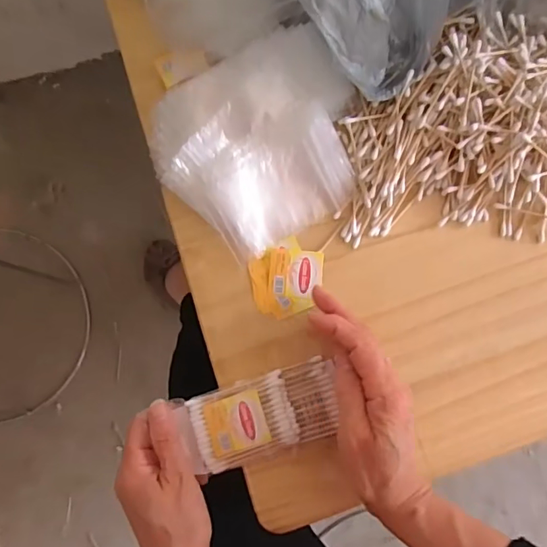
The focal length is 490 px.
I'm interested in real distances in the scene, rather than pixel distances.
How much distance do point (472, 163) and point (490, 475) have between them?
66.0 cm

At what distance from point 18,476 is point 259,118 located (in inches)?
30.07

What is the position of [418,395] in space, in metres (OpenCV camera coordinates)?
(0.115, 0.097, 0.389)

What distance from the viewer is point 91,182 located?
0.883 meters

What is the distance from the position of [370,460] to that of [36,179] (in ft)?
2.627

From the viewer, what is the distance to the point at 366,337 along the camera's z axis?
332mm

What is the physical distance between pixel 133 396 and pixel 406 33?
0.711m

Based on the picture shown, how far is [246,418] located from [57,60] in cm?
82.3

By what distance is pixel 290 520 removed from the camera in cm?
36.9

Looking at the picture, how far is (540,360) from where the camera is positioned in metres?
0.394

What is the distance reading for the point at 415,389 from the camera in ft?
1.284

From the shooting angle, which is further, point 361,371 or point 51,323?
point 51,323

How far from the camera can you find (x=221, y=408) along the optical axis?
14.65 inches

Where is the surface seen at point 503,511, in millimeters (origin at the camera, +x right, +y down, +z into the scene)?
(393, 407, 829)

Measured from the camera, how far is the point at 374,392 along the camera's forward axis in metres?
0.322

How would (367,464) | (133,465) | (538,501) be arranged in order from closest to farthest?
(367,464)
(133,465)
(538,501)

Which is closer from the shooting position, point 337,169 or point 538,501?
point 337,169

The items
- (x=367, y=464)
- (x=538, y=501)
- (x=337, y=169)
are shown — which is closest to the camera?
(x=367, y=464)

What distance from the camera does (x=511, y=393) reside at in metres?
0.390

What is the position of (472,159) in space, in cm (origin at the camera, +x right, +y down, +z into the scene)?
(16.4, -9.3, 40.1)

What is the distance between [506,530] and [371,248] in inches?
26.99

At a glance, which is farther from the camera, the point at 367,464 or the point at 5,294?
the point at 5,294

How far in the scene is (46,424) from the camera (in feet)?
2.777
